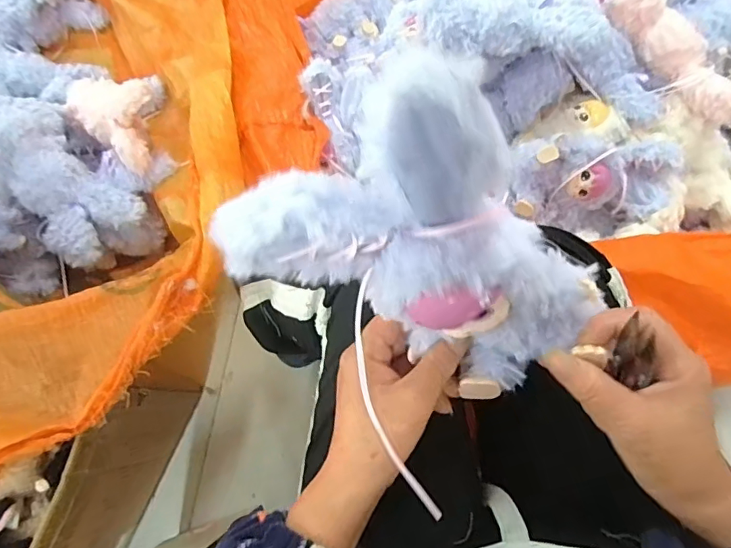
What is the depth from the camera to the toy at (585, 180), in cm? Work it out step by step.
Edges: (512, 179), (672, 193)
Real size across the line of sight ~ 21.6 cm
Apparent size = sqrt((672 - 512)**2 + (193 - 179)**2) = 161 px
Focal length ~ 510 px
Depth = focal length * real size / apparent size = 510 * 21.6 / 161 = 68.4 cm
